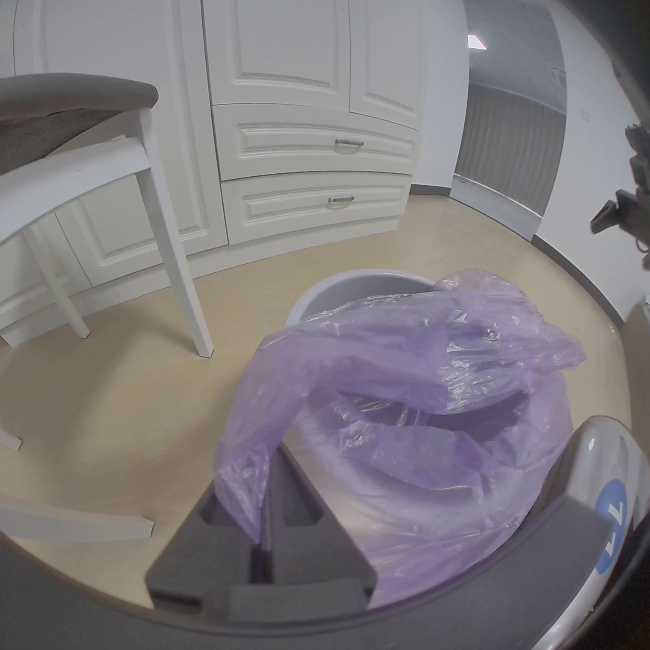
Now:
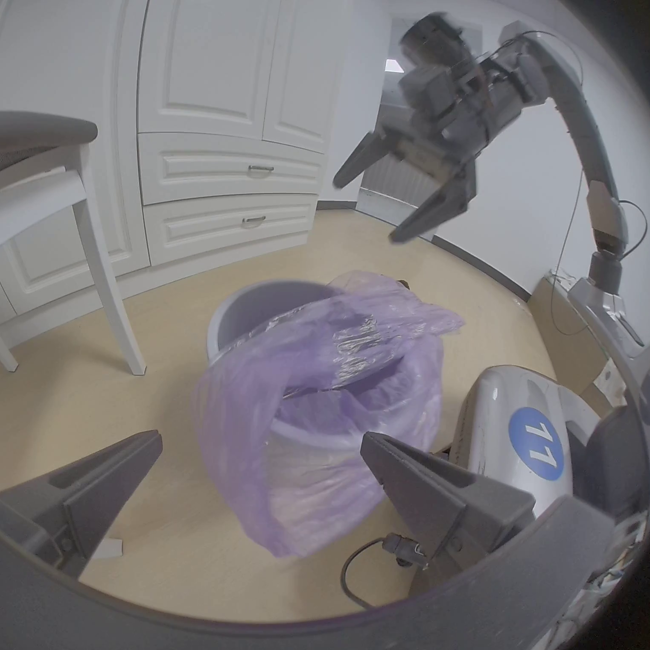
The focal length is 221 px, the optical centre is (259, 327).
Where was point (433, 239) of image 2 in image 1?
[533, 239]
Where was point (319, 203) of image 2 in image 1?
[412, 186]
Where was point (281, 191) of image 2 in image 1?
[371, 170]
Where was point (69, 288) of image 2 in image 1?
[144, 263]
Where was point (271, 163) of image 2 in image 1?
[360, 137]
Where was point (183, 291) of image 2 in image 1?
[261, 273]
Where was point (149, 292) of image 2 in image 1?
[225, 272]
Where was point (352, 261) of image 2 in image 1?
[447, 255]
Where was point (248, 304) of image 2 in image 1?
[336, 296]
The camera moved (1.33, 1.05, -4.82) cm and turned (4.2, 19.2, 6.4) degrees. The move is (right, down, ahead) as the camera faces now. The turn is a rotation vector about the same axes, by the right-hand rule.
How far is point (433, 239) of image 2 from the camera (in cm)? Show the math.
In image 1: (533, 239)
Lens distortion: too large to triangulate
Depth by eye ≈ 174.4 cm
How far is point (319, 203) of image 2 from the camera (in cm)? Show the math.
In image 1: (412, 186)
Lens distortion: too large to triangulate
Depth by eye ≈ 183.7 cm
